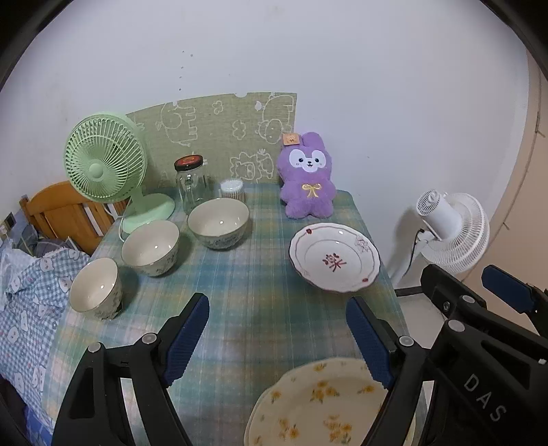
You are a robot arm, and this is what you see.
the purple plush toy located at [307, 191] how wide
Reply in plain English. From the image, the width of the purple plush toy located at [307, 191] is estimated at 11.8 cm.
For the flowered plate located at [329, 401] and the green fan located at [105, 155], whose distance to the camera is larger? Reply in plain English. Between the flowered plate located at [329, 401] and the green fan located at [105, 155], the one lying at greater depth is the green fan.
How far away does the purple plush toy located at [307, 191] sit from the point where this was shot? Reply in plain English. The distance from the camera to the purple plush toy located at [307, 191] is 47.1 cm.
